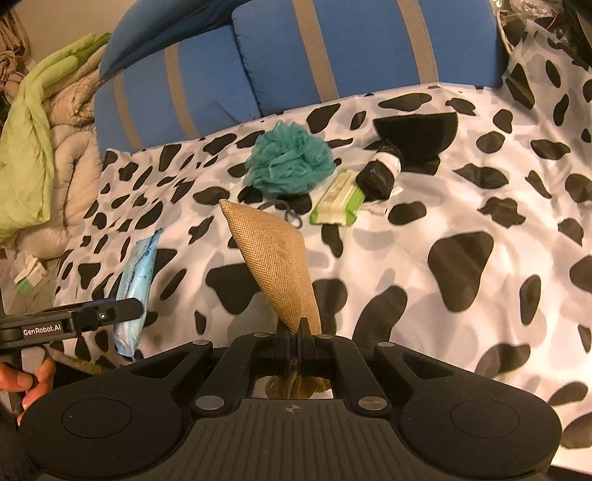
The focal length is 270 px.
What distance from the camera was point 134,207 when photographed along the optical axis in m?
0.64

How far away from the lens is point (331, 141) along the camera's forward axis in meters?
0.49

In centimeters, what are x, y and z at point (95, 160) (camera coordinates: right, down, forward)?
(-64.8, -31.8, 70.4)

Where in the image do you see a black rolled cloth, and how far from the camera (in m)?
[381, 172], 0.323 m

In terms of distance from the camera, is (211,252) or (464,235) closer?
(464,235)

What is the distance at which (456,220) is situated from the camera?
10.52 inches

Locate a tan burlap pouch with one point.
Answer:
(276, 266)

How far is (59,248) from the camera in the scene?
0.63 meters

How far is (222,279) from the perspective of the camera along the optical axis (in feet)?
1.16

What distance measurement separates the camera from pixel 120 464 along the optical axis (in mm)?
32

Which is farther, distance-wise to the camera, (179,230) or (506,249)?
(179,230)

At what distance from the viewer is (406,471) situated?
0.114 ft

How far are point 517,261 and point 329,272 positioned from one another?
20.8cm

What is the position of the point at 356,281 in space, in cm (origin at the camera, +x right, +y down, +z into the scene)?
(6.7, 2.5, 28.4)

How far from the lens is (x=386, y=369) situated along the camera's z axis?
76 millimetres

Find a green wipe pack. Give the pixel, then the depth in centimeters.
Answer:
(339, 202), 33.8 centimeters

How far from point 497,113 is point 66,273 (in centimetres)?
103.3

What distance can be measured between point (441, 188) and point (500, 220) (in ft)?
0.28

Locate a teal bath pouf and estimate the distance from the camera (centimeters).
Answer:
[291,165], 37.1 centimeters

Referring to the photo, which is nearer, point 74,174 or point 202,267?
point 202,267

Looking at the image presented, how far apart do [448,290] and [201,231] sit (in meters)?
0.37
